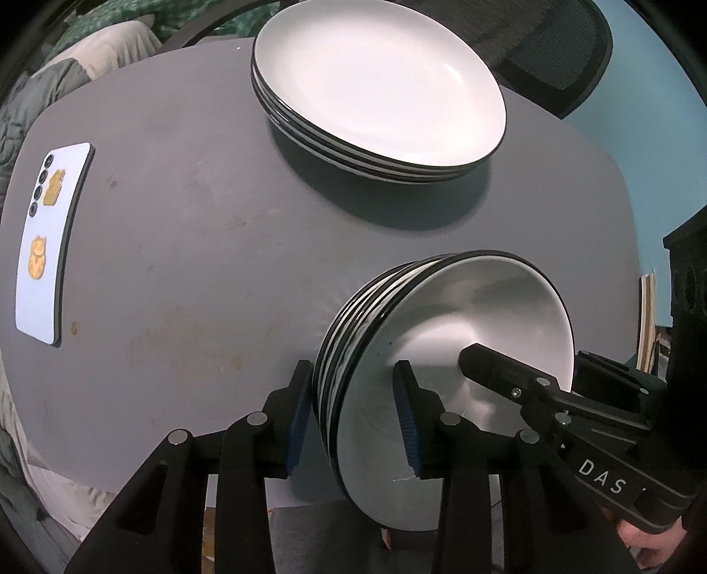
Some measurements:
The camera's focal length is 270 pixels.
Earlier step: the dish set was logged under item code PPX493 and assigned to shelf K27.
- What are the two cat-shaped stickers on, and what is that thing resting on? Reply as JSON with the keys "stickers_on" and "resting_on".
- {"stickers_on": "phone", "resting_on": "table"}
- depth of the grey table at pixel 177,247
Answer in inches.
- 5.4 inches
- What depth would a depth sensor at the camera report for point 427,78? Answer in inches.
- 6.2 inches
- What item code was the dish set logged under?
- The dish set was logged under item code PPX493.
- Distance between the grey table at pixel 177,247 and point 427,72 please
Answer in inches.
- 8.9 inches
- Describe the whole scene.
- A grey table with rounded corners holds a stack of white dishes with dark rims and a pale phone lying face down. In front, black gripper fingers are around a second, tilted stack of similar dishes. A mesh chair, some bedding and a blue surface can be seen around the table.
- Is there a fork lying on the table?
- No, there isn't.
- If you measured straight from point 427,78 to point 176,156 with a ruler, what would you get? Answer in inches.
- 7.7 inches
